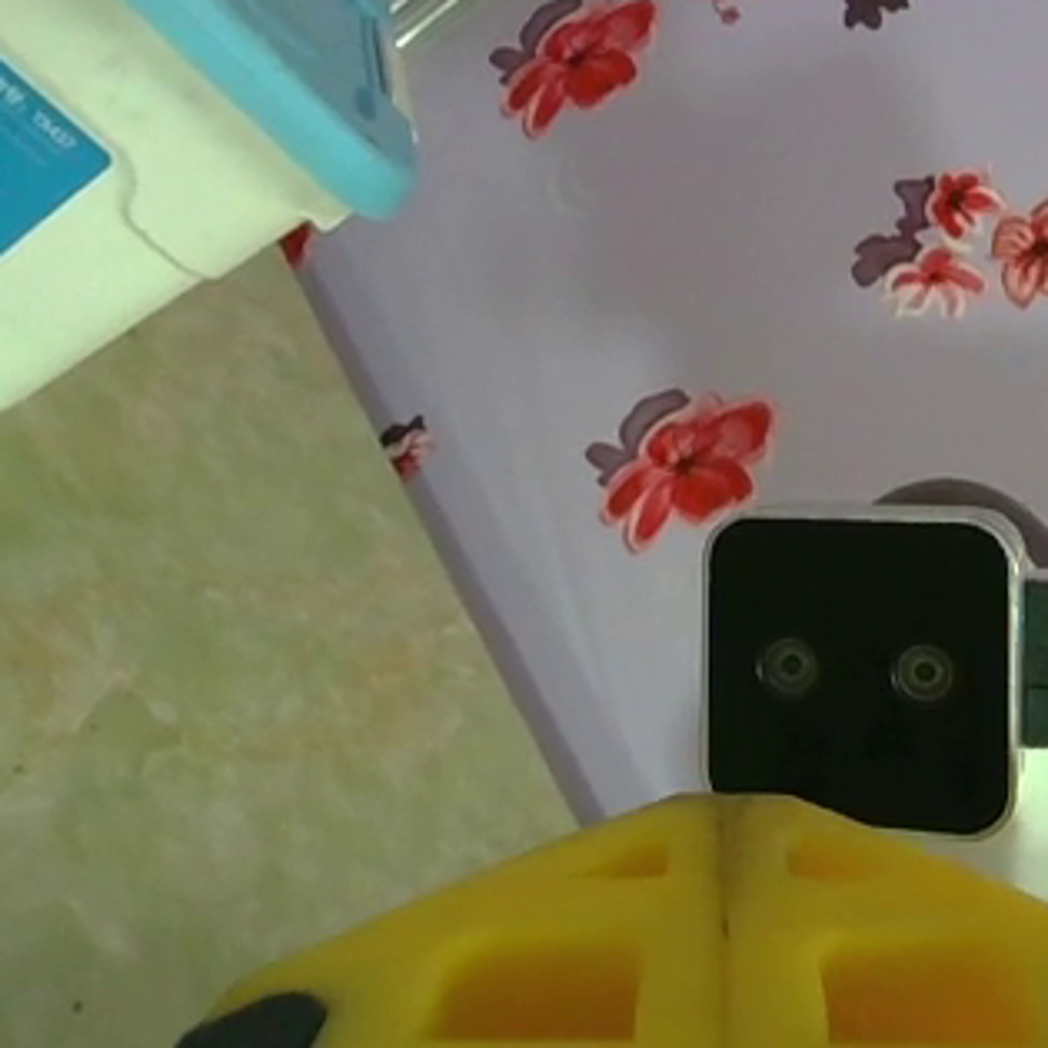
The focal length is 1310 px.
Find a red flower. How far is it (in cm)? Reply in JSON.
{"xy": [583, 61], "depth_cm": 84.5}
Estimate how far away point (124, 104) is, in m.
0.40
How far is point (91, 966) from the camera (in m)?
0.36
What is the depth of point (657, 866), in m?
0.08
